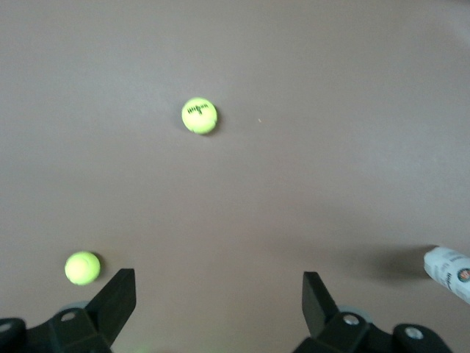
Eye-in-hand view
The gripper, to aim squarely at the tennis ball @ (198, 112), must move in the image up.
The off-center distance of the tennis ball @ (198, 112) from the gripper centerline is 6.4 cm left.
Measured along the approach axis, the fingertips are short of the tennis ball @ (198, 112) by 39.6 cm.
